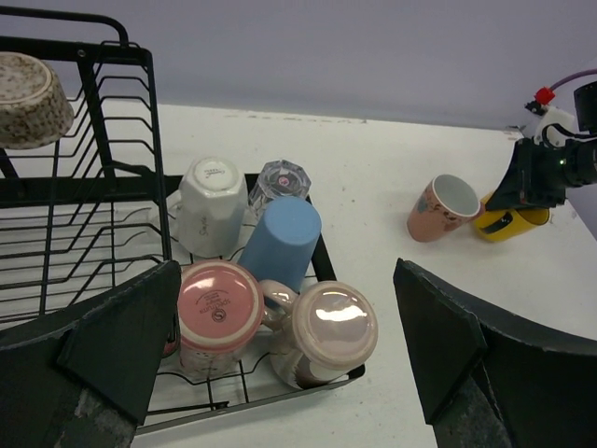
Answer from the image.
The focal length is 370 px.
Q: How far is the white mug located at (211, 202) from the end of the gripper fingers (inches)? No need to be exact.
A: about 10 inches
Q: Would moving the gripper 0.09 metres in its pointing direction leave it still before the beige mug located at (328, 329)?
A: no
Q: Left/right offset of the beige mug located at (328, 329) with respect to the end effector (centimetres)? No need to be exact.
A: 3 centimetres to the right
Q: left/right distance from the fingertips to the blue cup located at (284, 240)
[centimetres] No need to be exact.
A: 1 centimetre to the left
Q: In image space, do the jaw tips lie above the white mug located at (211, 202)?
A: no
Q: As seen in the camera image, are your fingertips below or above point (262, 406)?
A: above
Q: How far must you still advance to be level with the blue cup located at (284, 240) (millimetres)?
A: about 143 millimetres
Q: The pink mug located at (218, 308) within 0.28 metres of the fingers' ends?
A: yes
